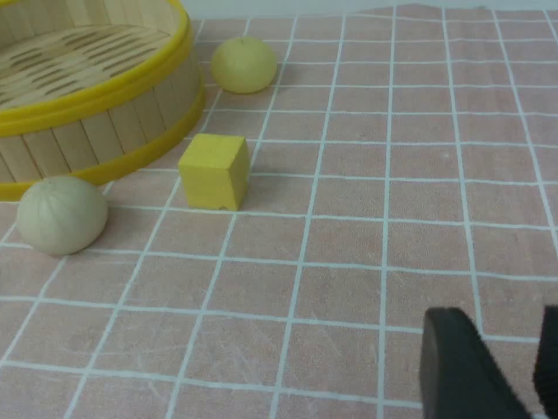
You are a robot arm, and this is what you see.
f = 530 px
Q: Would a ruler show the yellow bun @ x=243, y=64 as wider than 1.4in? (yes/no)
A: Yes.
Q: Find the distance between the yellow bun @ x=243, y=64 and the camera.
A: 42.8cm.
